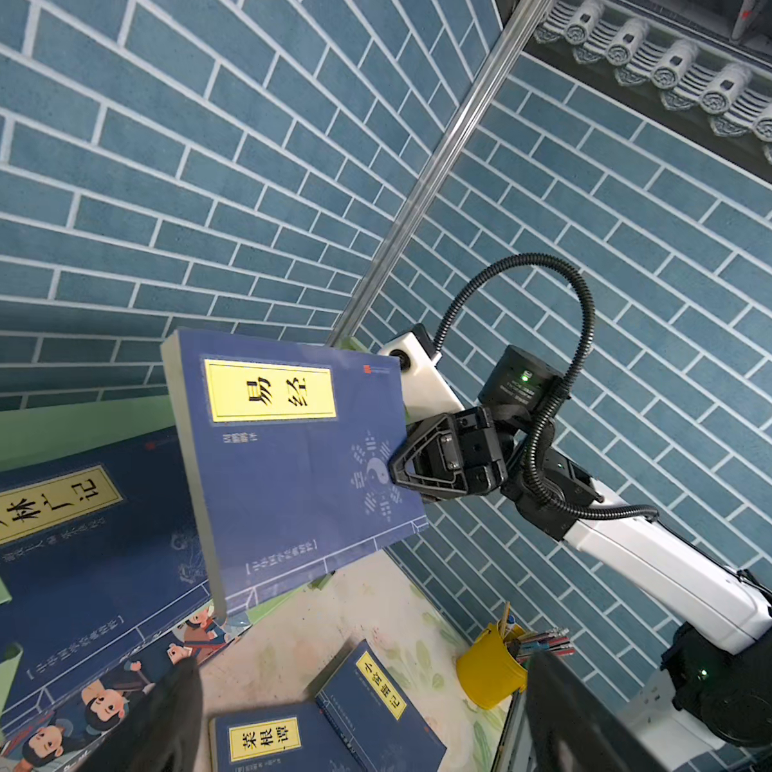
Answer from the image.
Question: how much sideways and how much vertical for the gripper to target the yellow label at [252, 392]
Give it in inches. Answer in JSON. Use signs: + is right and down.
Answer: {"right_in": -2.1, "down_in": 0.0}

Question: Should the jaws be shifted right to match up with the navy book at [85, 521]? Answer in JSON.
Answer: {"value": false}

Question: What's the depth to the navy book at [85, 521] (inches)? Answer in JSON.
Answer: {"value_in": 10.7}

